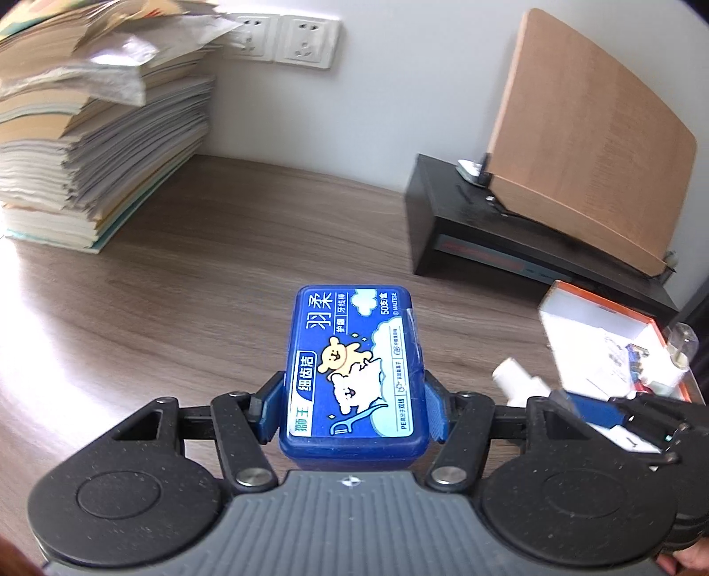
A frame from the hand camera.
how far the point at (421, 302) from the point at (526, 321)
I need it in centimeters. Best guess: 13.8 cm.
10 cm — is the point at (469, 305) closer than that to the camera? no
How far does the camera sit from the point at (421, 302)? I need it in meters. Maybe 0.331 m.
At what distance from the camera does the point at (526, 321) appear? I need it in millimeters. It's roughly 350 mm from the lens.
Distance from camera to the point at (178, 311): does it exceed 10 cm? yes
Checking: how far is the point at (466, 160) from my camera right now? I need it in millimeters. Roughly 423 mm from the viewpoint.
